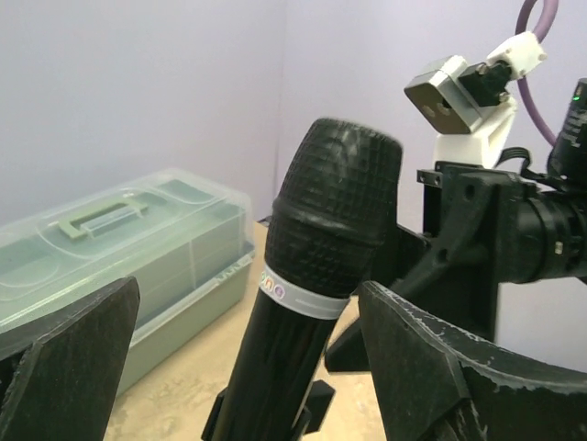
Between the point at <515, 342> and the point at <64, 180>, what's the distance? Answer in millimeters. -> About 807 millimeters.
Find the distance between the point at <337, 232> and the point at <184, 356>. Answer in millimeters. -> About 542 millimeters.
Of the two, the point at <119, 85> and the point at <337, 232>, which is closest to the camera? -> The point at <337, 232>.
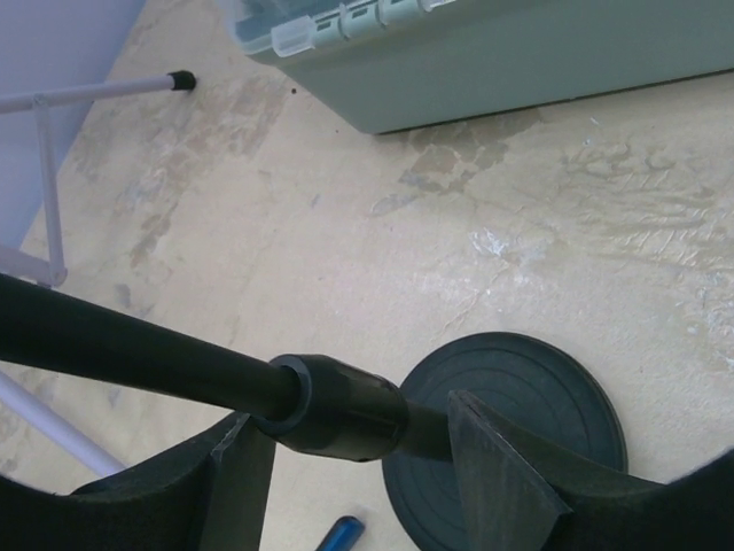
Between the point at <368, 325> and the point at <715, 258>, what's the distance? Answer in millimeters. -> About 173 millimeters.
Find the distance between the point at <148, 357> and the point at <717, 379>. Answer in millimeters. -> About 208 millimeters.
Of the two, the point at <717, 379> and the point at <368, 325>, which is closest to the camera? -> The point at <717, 379>.
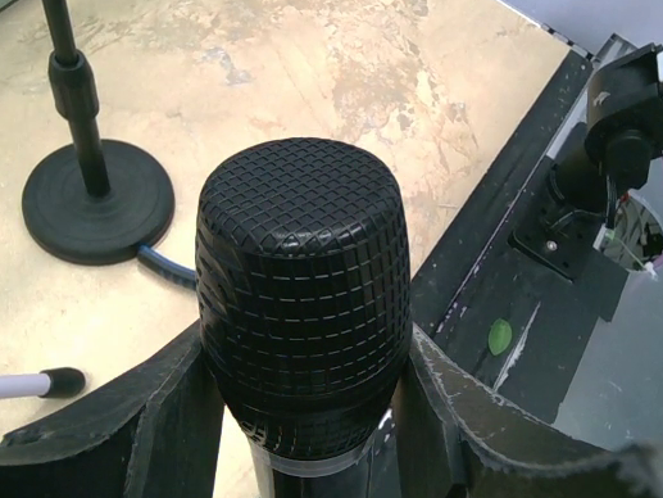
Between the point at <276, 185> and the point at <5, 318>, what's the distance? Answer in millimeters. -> About 357 millimeters.
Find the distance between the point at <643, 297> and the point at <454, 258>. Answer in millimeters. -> About 183 millimeters.
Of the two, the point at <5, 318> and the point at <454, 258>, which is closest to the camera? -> The point at <5, 318>.
